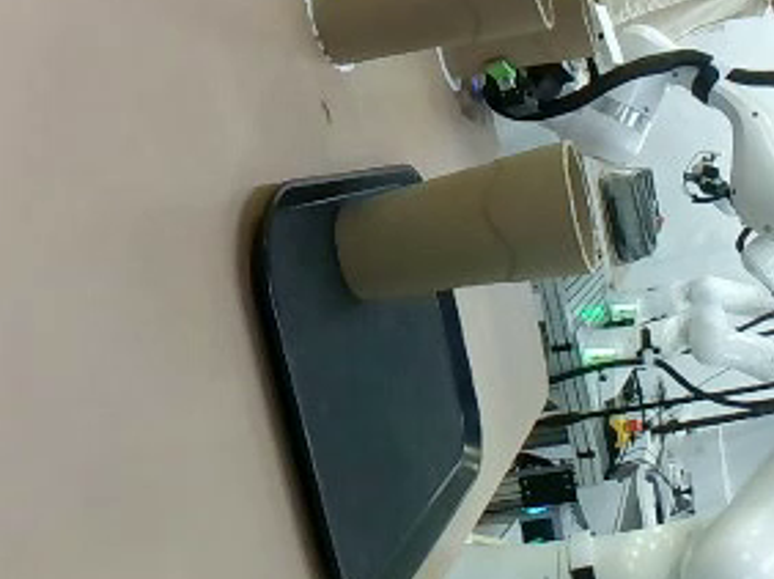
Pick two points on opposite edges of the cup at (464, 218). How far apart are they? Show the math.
Actual span ≈ 6.8 cm
Edges: (455, 175), (477, 282)
Span in the image = √((477 − 455)² + (282 − 175)²) = 109 px
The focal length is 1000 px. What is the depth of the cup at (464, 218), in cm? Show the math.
Distance = focal length × actual span / span in the image = 1000 × 6.8 / 109 = 62.4 cm
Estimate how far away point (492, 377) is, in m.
1.004
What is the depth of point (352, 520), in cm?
58.1
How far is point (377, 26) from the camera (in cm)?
67.2
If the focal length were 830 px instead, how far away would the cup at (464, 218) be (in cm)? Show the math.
Distance = focal length × actual span / span in the image = 830 × 6.8 / 109 = 51.8 cm
